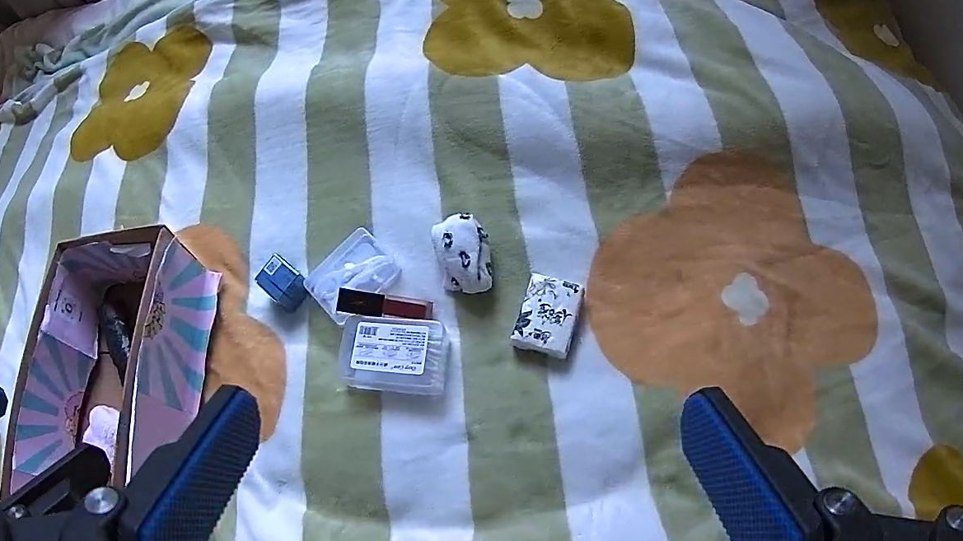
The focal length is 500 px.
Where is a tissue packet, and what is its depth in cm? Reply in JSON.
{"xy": [548, 318], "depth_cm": 40.8}
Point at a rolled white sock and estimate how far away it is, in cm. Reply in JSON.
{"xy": [463, 256], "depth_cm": 42.2}
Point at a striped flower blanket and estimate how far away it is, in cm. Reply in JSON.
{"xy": [548, 116], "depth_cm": 47.2}
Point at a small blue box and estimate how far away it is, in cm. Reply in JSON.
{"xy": [282, 282], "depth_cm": 44.2}
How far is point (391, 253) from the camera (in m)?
0.471
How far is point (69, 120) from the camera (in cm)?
63.2
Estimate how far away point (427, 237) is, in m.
0.469
